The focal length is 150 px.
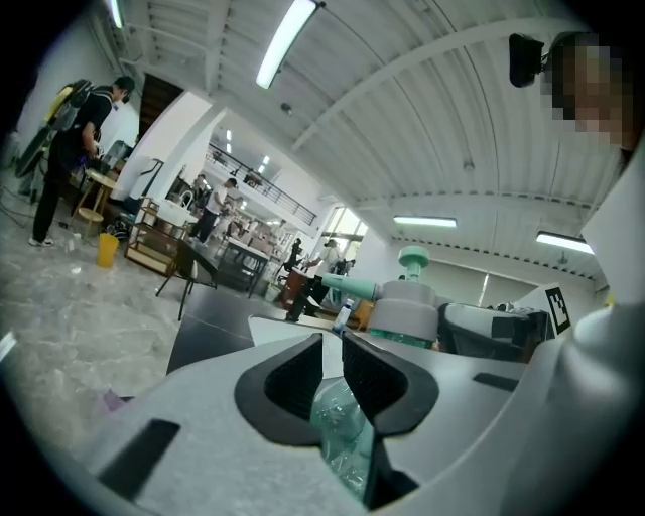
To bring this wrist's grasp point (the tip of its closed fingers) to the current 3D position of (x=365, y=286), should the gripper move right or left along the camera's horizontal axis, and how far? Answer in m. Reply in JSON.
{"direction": "right", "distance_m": 0.032}

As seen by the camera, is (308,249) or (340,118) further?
(308,249)

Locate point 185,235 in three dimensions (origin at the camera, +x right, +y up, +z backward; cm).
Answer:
(-203.5, 32.1, -171.8)

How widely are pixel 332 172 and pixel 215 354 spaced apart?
350.5 centimetres

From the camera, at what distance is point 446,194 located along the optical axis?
200.5 cm

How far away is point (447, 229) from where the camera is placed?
9.189 ft

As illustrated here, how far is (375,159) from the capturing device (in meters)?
2.101

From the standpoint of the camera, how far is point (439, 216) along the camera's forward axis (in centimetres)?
257.6

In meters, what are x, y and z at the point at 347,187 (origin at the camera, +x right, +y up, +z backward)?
(0.463, 1.637, -3.374)

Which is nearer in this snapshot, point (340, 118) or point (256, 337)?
point (256, 337)

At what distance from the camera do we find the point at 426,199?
2292 mm

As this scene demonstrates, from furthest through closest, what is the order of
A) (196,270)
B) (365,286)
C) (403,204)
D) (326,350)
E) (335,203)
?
(335,203), (403,204), (196,270), (326,350), (365,286)

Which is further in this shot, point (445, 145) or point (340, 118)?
point (340, 118)

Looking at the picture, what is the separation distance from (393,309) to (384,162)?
8.849 feet

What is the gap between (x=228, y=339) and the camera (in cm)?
30.1

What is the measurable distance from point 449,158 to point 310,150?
93.61 inches

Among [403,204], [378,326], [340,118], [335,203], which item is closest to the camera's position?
[378,326]

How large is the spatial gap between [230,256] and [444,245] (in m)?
5.020

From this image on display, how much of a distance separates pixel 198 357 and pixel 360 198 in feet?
12.675

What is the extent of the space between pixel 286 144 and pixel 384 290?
3.223 metres

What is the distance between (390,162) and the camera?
2.077 meters

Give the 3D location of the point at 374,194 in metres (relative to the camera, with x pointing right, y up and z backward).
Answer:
(1.020, 1.386, -3.096)

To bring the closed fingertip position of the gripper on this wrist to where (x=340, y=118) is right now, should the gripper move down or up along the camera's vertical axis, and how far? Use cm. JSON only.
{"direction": "up", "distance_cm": 195.5}

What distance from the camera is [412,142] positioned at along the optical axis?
1.542 meters

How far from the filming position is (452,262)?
10.689 feet

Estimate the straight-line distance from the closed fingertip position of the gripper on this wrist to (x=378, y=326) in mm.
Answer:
42

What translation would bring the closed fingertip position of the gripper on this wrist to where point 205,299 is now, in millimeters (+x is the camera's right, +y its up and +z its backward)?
(-394, -80, -286)
